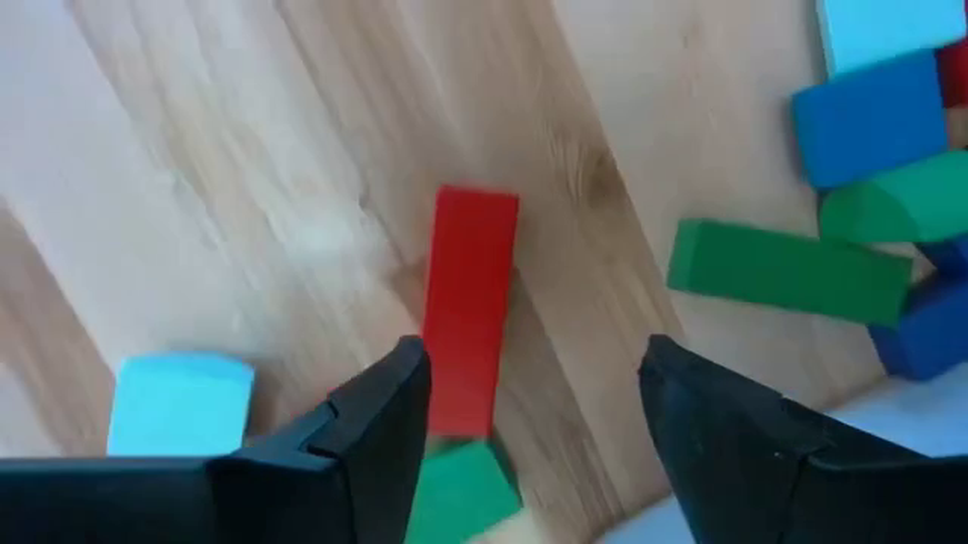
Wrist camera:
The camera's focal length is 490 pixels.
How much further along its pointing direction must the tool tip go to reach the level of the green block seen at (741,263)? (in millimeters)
49 millimeters
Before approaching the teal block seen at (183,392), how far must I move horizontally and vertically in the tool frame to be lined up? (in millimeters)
98 millimeters left / 23 millimeters down
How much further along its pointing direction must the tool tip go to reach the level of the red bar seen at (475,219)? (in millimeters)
37 millimeters
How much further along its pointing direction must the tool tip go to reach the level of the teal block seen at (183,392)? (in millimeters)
23 millimeters
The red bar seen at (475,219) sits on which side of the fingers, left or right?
left
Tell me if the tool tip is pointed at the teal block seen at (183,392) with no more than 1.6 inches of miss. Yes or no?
no
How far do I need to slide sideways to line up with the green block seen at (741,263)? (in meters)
0.069 meters right
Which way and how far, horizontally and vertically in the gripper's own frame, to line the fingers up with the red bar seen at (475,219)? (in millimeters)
14 millimeters left / 24 millimeters up
